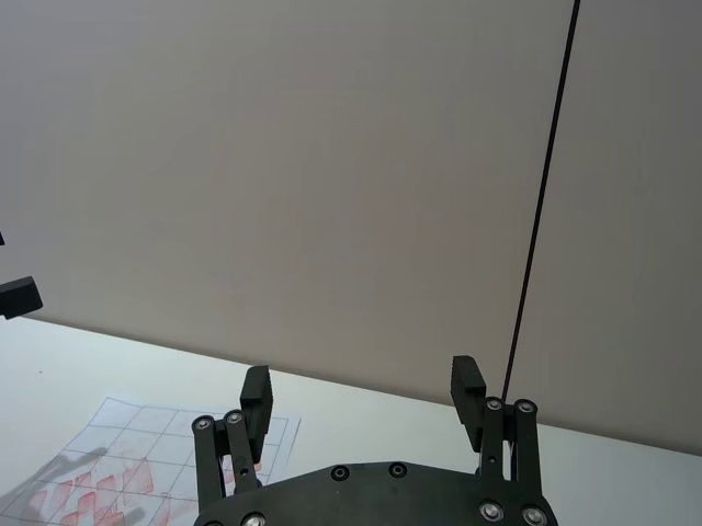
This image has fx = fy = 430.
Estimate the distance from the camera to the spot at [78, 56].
48.1 cm.

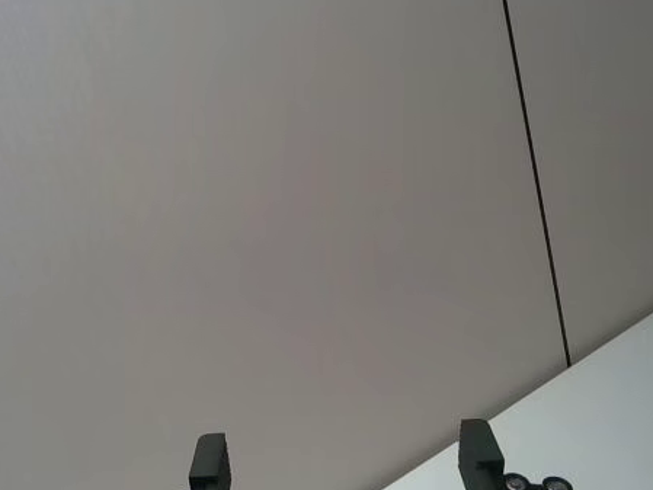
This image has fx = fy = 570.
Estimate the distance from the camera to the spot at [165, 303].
37.0 cm.

